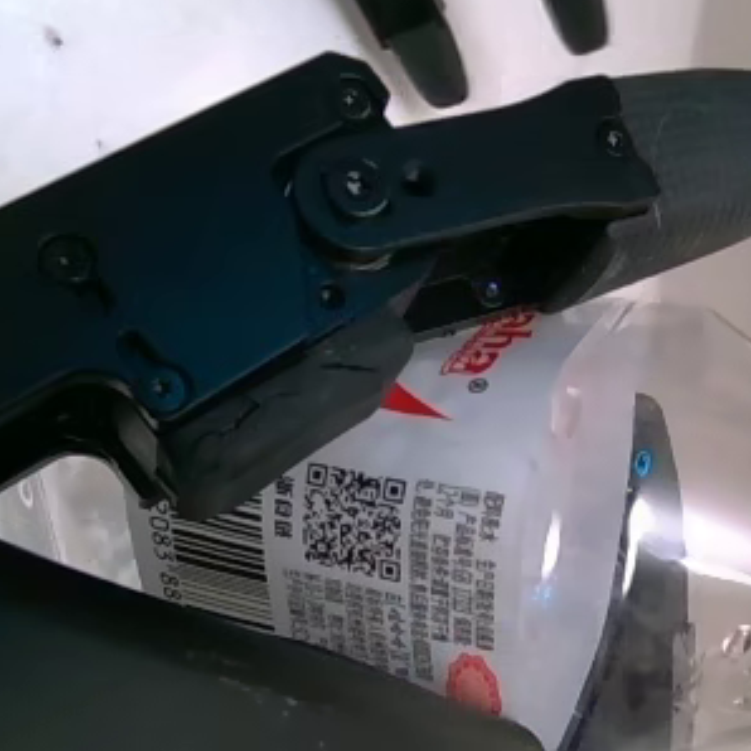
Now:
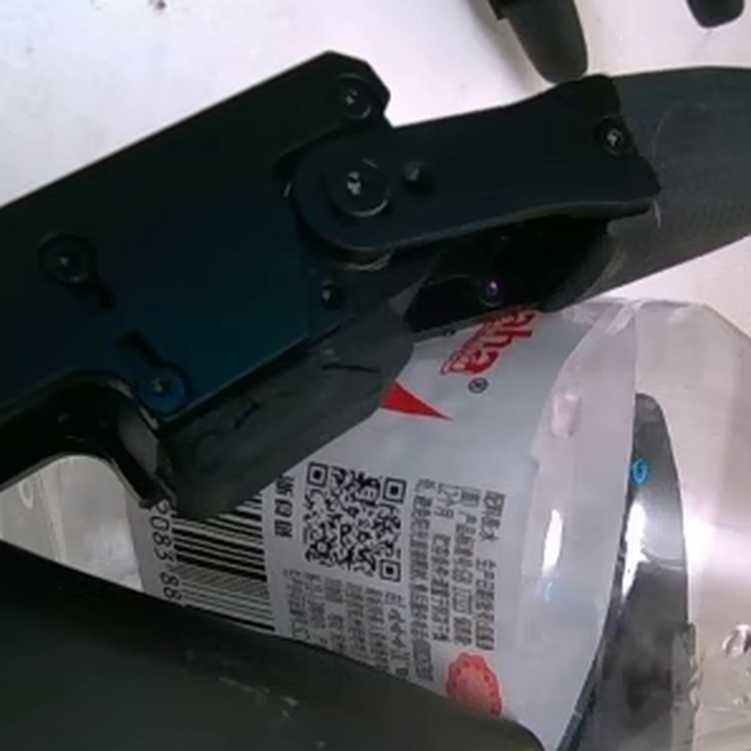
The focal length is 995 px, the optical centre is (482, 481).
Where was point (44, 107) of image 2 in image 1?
out of view
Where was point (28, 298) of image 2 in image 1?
on the gripper
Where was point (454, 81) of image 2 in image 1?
hidden
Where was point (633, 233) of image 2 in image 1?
on the gripper
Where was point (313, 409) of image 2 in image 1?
on the gripper
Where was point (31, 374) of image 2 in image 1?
on the gripper
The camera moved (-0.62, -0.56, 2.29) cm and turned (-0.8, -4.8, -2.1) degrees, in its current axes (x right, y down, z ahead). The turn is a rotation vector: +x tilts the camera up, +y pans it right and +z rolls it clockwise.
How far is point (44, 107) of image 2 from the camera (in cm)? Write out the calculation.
Same point in image 1: out of view, so can't triangulate
Estimated depth ~ 21.1 cm
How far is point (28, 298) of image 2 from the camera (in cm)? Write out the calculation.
Same point in image 1: it moves with the camera, so can't triangulate
Estimated depth ~ 7.3 cm
